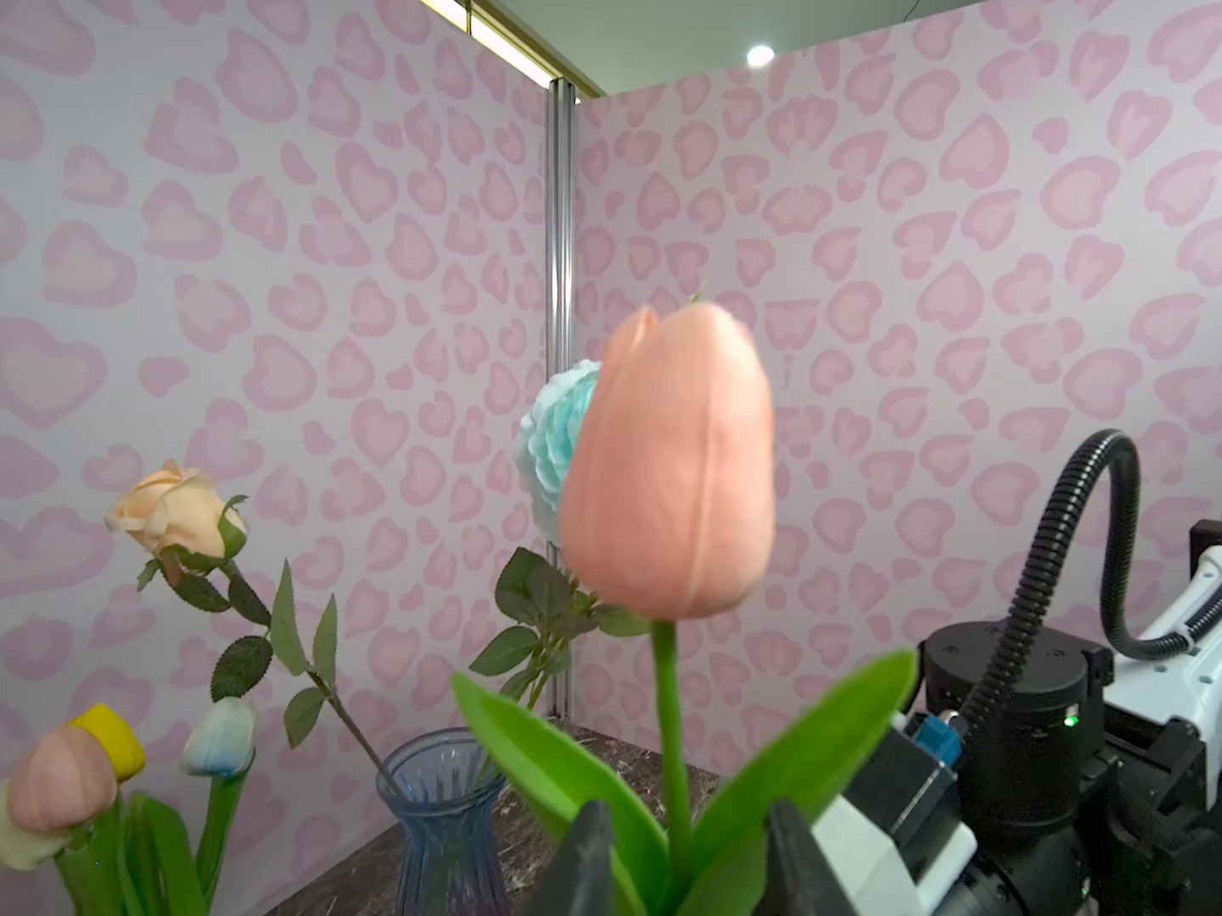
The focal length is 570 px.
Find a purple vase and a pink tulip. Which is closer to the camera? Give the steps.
Purple vase: at (454, 901), depth ~ 43.8 cm
Pink tulip: at (64, 780), depth ~ 26.1 cm
Depths: 26.1 < 43.8
Closer: pink tulip
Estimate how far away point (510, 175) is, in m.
0.829
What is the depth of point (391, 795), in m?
0.418
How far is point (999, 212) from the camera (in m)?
0.651
